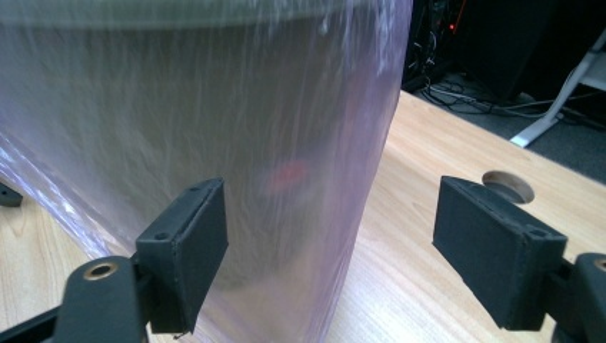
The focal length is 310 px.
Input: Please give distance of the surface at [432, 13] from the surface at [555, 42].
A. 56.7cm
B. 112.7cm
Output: A.
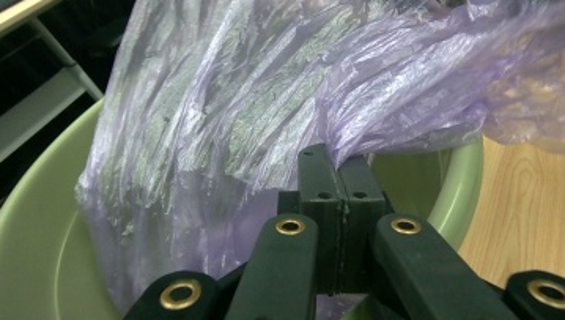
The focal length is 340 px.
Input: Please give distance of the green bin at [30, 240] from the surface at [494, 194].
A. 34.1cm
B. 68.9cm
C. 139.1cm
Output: A.
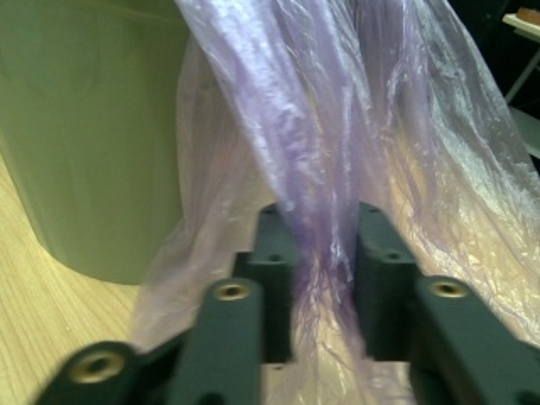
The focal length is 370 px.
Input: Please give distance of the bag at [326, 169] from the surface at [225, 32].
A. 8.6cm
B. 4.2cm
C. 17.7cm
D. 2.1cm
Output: B.
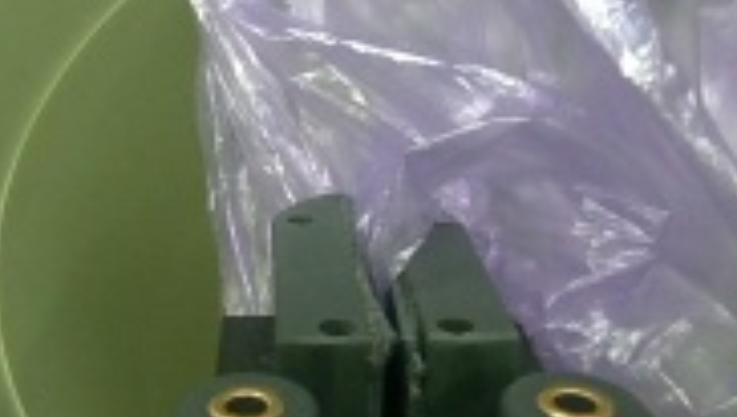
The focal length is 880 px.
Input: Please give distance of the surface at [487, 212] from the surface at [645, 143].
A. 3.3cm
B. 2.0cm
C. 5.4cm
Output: B.
